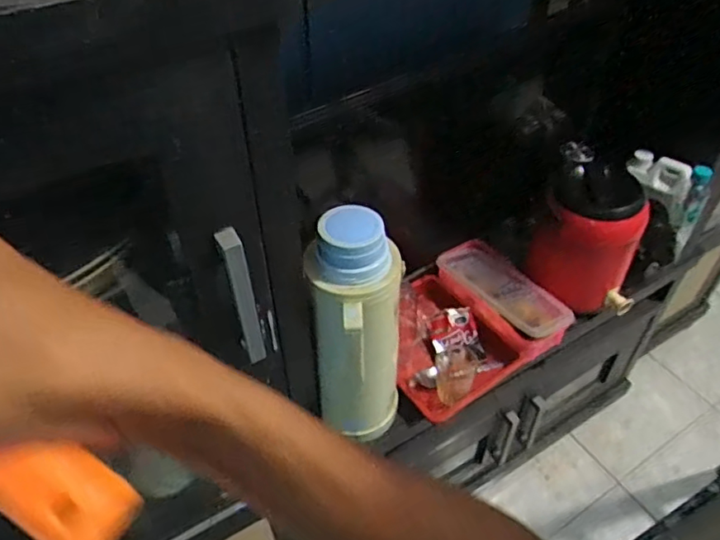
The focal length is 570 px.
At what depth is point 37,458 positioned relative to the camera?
18.1cm

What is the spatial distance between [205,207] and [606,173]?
31.89 inches

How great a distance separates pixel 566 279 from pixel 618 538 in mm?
721

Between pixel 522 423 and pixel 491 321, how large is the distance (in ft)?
1.203

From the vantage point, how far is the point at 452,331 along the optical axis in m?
1.032

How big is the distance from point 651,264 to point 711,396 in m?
0.820

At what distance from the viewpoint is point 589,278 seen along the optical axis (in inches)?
42.52

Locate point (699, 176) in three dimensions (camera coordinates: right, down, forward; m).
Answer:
(0.636, -0.175, 1.070)

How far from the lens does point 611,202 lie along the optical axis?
1045 mm

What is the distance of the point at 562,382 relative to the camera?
55.26 inches

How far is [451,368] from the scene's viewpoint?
0.959m

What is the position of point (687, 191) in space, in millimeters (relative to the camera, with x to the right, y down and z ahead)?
(650, -156, 1135)

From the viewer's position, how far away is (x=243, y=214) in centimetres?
55.7

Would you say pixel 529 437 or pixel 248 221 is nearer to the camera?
pixel 248 221

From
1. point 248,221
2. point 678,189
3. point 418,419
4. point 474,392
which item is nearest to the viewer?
point 248,221

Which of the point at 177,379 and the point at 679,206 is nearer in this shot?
the point at 177,379

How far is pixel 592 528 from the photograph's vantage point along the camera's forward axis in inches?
56.07

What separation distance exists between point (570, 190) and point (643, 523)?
94.8cm

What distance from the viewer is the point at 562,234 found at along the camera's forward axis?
3.549 feet

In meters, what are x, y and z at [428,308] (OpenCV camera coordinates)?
(0.127, 0.072, 1.069)

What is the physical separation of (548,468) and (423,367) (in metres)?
0.719

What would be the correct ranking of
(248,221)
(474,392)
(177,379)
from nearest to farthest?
(177,379)
(248,221)
(474,392)

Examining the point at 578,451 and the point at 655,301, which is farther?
the point at 578,451
